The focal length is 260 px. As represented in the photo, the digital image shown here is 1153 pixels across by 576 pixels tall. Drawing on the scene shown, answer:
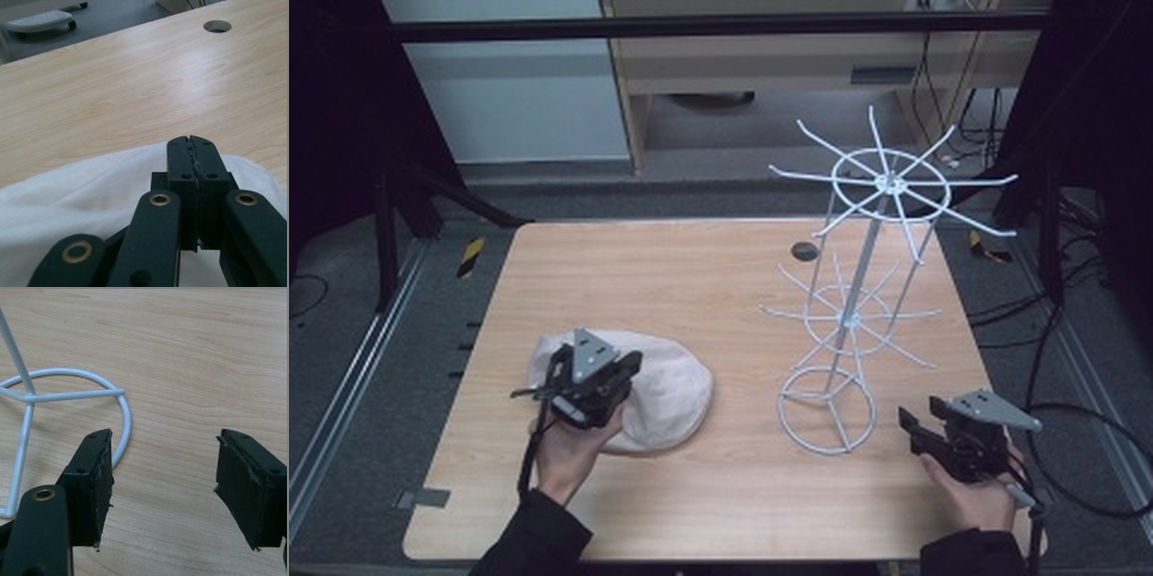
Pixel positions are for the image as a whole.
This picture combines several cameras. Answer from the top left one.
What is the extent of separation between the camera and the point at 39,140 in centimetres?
30.5

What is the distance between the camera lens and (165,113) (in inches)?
12.27

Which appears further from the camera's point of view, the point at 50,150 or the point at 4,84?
the point at 4,84

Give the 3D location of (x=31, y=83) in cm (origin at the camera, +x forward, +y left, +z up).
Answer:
(38.1, 16.0, 8.7)

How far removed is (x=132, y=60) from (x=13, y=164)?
22.2 cm

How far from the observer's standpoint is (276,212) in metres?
0.064

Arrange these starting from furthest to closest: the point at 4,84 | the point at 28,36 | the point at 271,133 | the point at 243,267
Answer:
the point at 28,36 > the point at 4,84 > the point at 271,133 > the point at 243,267

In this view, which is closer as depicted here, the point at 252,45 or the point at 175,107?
the point at 175,107

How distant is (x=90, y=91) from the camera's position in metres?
0.356

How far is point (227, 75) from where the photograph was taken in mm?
348

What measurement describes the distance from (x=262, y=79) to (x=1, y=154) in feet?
1.094

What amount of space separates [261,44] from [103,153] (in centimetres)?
30.2

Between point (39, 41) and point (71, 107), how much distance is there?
159.4 centimetres

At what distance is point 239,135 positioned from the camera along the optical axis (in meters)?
0.277

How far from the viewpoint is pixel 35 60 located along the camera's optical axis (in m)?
0.422

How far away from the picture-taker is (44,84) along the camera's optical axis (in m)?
0.377

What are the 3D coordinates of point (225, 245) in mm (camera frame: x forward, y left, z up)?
(76, -25, -31)
